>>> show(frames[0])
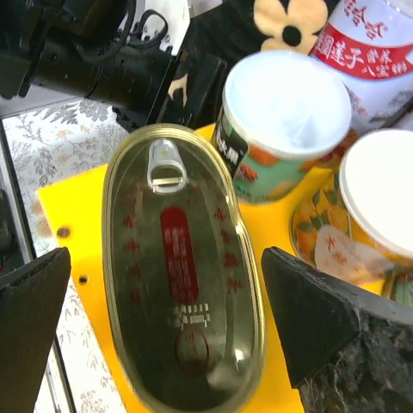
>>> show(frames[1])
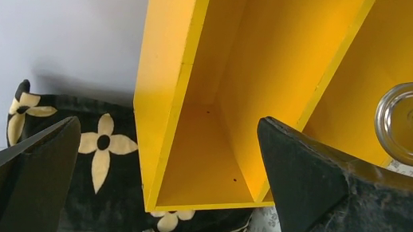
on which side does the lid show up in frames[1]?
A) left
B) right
B
